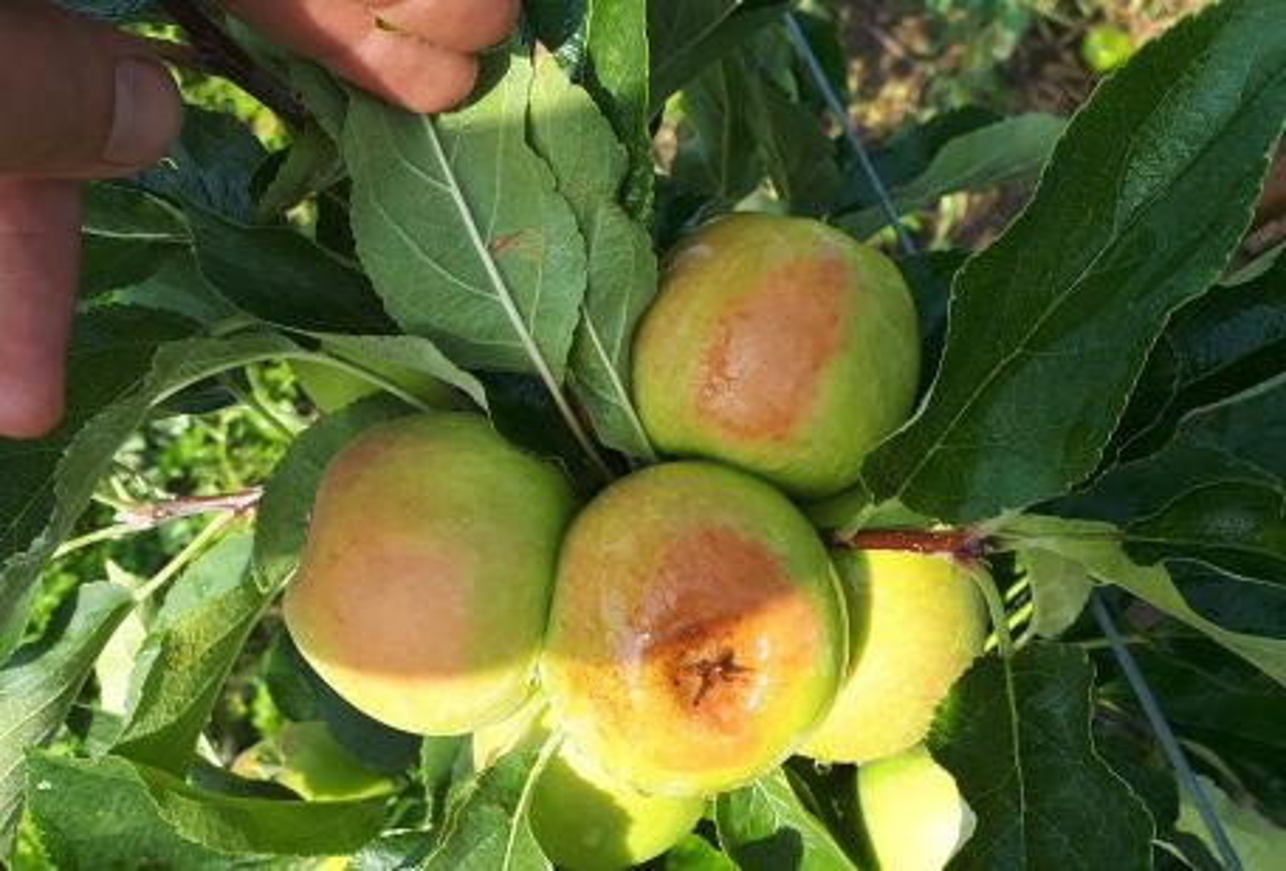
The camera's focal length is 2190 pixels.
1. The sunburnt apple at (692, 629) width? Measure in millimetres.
55
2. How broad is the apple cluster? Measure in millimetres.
109
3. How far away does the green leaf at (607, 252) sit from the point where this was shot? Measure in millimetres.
376
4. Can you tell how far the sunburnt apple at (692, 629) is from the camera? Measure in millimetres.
358
